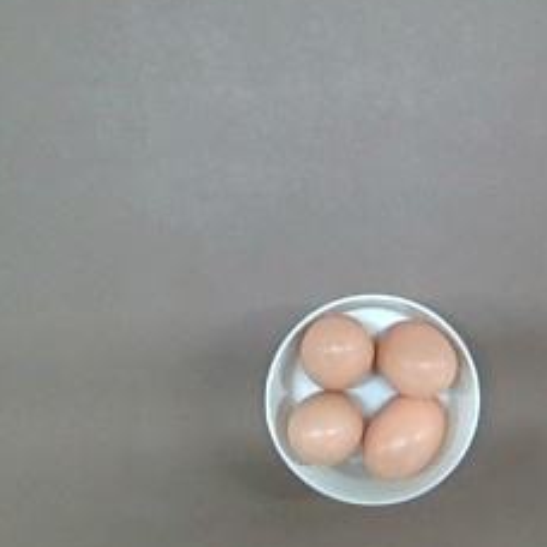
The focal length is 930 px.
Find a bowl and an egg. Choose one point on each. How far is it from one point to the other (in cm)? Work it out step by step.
Bowl: pixel (349, 483), depth ≈ 52.9 cm
Egg: pixel (406, 430), depth ≈ 51.6 cm
Offset across the image ≈ 4.6 cm
Depth offset = 52.9 - 51.6 = 1.3 cm
Distance = √(offset across the image² + depth offset²) = √(4.6² + 1.3²) = 4.8 cm
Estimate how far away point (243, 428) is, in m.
0.563
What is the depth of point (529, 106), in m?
0.550
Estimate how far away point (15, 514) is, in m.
0.565
